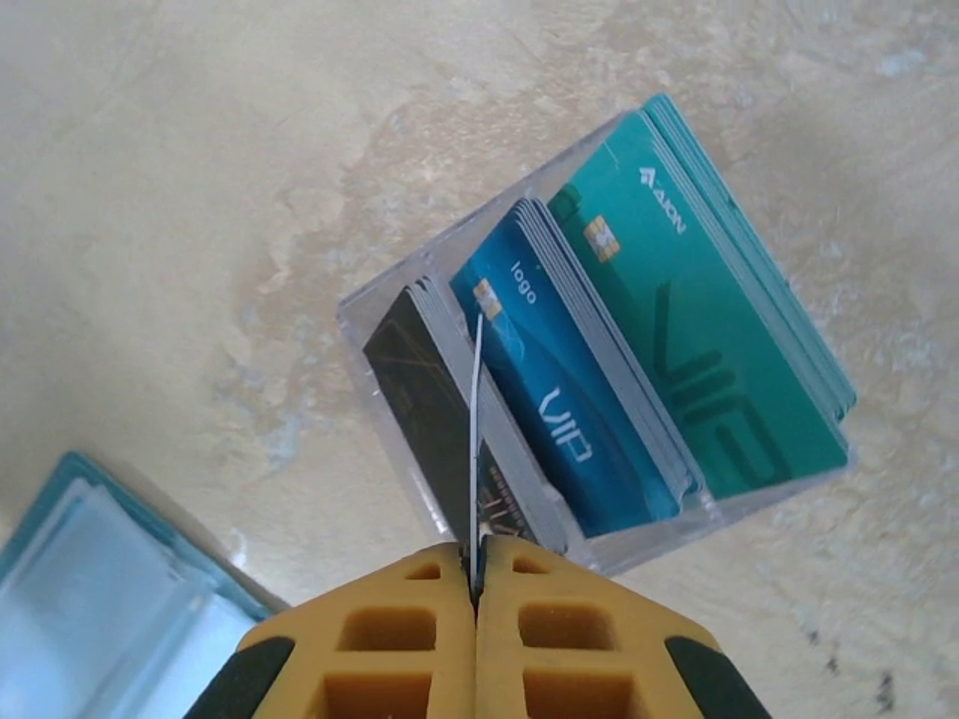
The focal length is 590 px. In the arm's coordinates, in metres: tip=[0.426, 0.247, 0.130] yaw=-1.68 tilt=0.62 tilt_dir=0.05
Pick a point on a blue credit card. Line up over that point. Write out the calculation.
Blue credit card: pixel (591, 453)
Where the gripper would land: (510, 516)
Gap right in the image ≈ 0.022 m
Gap up in the image ≈ 0.017 m
Image right, in the arm's axes = (cos(yaw), sin(yaw)) = (cos(-1.68), sin(-1.68)) = (-0.109, -0.994)
Image up, in the arm's axes = (-sin(yaw), cos(yaw)) = (0.994, -0.109)
Move = gap right · image right + gap up · image up = 0.022 · (-0.109, -0.994) + 0.017 · (0.994, -0.109) = (0.014, -0.024) m
Target = tip + move = (0.426, 0.247) + (0.014, -0.024) = (0.440, 0.223) m
Distance to move = √(0.014² + (-0.024)²) = 0.028 m
Lined up before moving (within 0.02 m)? 0.028 ≥ 0.02, so no
